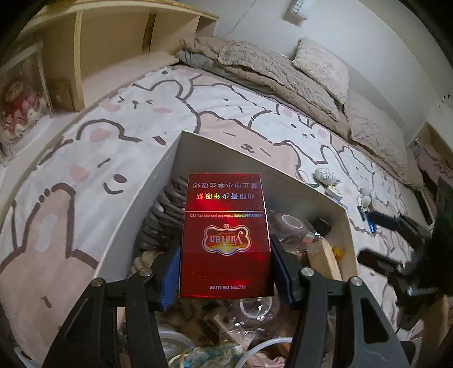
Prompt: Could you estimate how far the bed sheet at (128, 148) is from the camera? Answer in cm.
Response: Maybe 27.2cm.

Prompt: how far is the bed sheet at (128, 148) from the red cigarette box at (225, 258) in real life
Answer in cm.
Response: roughly 27.5cm

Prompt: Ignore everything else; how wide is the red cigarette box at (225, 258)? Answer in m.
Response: 0.054m wide.

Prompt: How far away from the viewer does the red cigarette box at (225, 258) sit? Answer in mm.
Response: That's 97mm.

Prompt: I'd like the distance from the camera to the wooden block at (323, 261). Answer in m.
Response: 0.175m or so.

